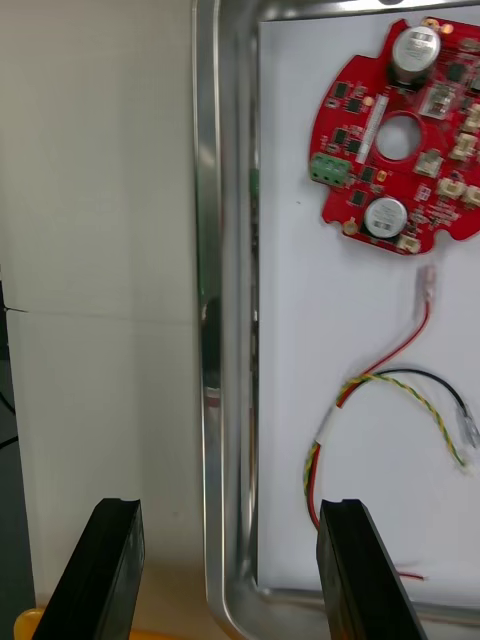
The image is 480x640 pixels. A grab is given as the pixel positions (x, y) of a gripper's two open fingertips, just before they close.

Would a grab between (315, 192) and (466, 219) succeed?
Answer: Yes

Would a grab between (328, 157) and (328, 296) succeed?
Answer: No

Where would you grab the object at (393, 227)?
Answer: [[346, 195], [421, 247]]

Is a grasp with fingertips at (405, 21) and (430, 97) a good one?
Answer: Yes

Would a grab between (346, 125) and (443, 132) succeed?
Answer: No

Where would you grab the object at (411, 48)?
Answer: [[362, 58], [463, 67]]

